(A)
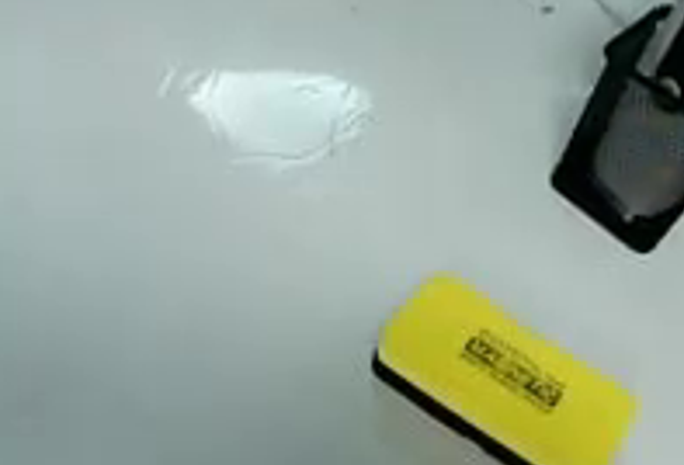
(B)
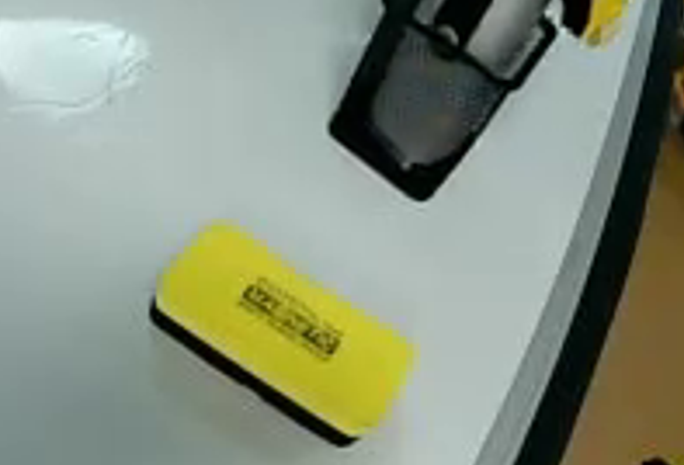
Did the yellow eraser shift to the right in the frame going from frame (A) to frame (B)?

no

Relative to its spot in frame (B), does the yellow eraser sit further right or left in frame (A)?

right

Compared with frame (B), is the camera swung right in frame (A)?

no

